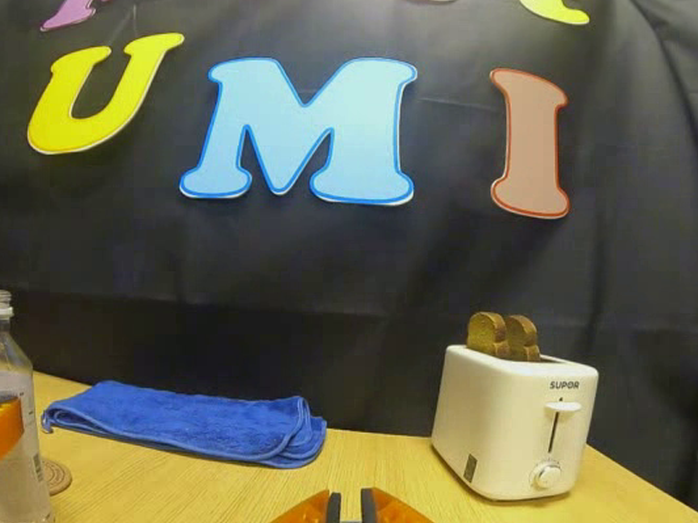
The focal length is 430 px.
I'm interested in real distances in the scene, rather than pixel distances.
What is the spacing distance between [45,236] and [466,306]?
0.712m

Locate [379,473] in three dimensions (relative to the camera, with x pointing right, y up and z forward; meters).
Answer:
(0.036, -0.272, 0.418)

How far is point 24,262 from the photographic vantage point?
0.579m

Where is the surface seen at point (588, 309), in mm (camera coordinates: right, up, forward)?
(389, -78, 597)

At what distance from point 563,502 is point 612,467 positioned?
0.526ft

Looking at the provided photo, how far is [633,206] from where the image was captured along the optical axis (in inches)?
24.25

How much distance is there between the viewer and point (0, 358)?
18.8cm

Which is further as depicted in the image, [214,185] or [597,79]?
[597,79]

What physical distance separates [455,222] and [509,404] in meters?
0.337

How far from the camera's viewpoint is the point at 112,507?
0.846 ft

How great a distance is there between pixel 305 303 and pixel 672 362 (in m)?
0.594

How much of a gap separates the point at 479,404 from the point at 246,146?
0.528 meters

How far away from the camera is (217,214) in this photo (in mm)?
602

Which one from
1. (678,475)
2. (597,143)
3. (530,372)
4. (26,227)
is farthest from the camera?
(597,143)

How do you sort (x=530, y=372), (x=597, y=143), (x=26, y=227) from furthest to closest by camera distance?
(x=597, y=143), (x=26, y=227), (x=530, y=372)

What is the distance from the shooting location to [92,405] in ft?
1.433

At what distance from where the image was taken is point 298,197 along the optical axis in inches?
23.97

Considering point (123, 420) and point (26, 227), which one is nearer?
point (123, 420)

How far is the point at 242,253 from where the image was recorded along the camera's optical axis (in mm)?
595

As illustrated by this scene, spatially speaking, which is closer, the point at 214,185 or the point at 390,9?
the point at 214,185

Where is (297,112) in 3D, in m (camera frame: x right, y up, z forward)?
(-0.082, 0.276, 0.633)

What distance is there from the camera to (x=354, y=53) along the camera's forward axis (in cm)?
66.3

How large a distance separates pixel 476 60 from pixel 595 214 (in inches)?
14.74
